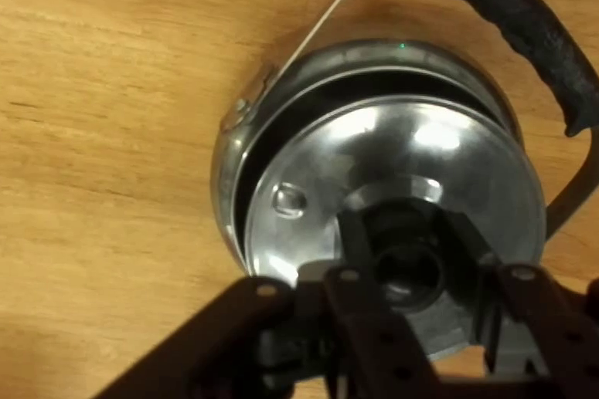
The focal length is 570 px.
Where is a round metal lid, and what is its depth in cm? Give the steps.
Position in the image: (403, 146)
Edge pixels: (251, 197), (534, 171)
Size in pixels = √((534 - 251)² + (197 - 171)²) = 284 px
Actual size ≈ 8.5 cm
Distance = focal length · actual size / size in pixels = 570 · 8.5 / 284 = 17.1 cm
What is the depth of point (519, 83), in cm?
24.4
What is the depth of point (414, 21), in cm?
23.3
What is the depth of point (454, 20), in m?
0.234
